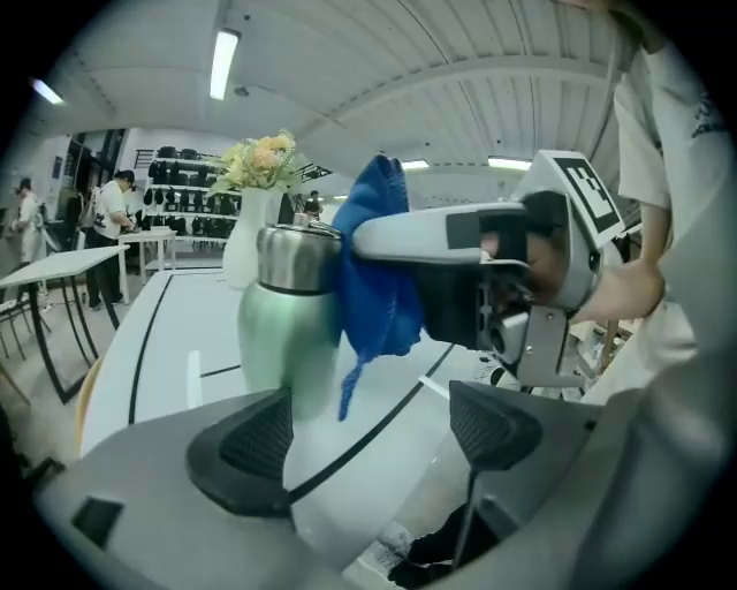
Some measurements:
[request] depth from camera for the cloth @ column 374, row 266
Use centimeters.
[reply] 11.9
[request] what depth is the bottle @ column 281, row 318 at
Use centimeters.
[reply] 8.8
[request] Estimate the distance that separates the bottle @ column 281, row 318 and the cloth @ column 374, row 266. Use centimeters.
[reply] 6.8
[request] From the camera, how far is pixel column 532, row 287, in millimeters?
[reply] 102
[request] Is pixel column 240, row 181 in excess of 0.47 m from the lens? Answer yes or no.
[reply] no
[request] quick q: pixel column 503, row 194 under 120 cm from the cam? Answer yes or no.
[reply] no
